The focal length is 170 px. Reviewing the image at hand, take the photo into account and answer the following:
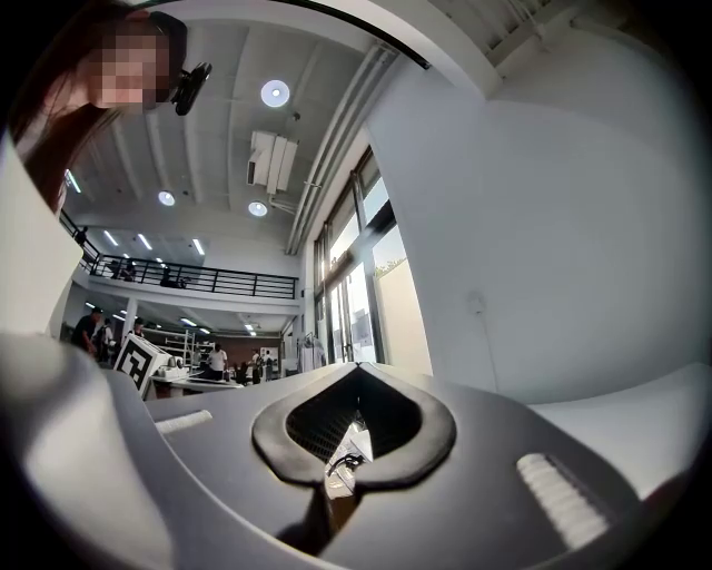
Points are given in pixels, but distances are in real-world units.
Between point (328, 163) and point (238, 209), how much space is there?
431.2 centimetres

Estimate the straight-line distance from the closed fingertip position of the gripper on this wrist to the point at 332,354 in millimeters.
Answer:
3644

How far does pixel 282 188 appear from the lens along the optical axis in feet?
14.991

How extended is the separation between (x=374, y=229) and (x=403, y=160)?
982 millimetres

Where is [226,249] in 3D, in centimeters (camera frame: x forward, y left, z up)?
(536.0, 486.1, 112.9)

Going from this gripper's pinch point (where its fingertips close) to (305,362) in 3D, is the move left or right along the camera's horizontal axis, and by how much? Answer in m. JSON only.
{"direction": "left", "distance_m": 1.009}

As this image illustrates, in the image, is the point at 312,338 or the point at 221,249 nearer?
the point at 312,338

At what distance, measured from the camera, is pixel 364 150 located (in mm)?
3023

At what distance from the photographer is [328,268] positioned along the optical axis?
14.244 ft

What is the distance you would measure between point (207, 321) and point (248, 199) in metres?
5.497

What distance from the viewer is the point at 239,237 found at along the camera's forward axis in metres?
5.664

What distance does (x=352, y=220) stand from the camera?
11.242 ft

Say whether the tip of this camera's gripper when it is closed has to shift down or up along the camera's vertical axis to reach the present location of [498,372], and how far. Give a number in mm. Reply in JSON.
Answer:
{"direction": "down", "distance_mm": 394}

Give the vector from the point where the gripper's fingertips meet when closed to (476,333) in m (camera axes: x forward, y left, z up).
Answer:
(0.641, -0.647, -0.230)

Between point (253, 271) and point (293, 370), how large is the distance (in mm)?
3852

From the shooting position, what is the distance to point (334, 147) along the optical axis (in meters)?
3.060

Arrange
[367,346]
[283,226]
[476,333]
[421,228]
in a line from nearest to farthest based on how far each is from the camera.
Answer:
[476,333] → [421,228] → [367,346] → [283,226]

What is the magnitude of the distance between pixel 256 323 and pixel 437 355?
23.074ft

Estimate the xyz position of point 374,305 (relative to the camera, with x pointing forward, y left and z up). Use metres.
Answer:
(2.175, -0.251, -0.339)

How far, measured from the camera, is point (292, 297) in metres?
5.951

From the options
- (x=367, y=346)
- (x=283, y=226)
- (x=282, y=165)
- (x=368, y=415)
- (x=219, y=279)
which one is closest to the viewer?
(x=368, y=415)

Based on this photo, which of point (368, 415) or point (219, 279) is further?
point (219, 279)

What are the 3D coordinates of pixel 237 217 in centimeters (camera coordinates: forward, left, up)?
(572.1, 475.2, 251.2)

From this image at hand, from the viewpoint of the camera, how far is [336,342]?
323.8cm

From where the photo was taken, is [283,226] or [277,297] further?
[283,226]

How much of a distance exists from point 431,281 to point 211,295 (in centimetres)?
652.2

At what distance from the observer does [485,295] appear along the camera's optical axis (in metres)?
0.737
